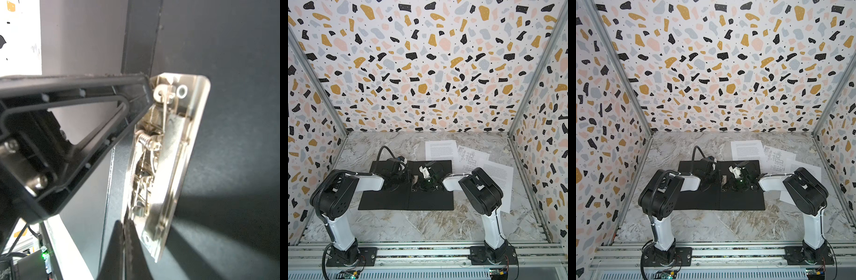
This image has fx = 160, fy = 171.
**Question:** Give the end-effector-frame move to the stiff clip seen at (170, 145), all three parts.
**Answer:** 2.5 cm right / 4.8 cm up / 0.9 cm forward

